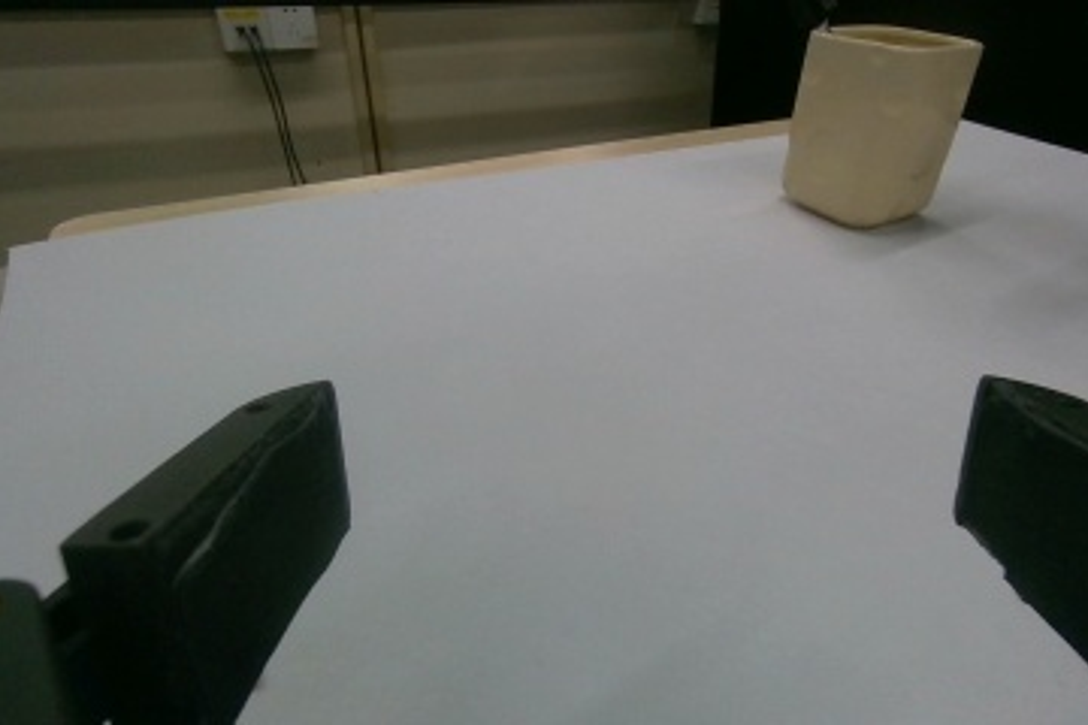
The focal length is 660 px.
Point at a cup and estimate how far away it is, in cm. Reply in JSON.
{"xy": [887, 77], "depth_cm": 36.8}
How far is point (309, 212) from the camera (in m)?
0.41
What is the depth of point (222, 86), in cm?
125.4
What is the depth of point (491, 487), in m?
0.23
